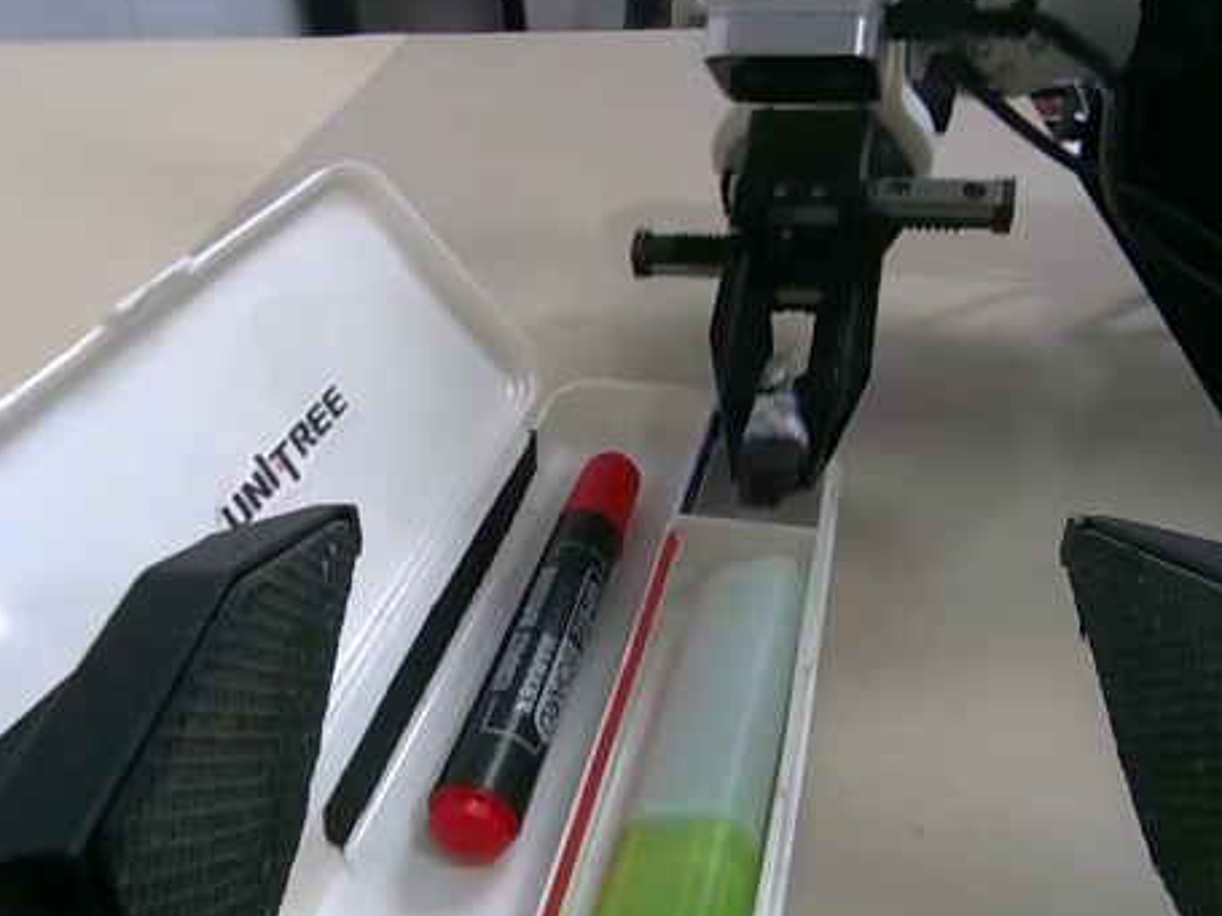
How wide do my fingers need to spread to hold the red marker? Roughly 1.8 centimeters.
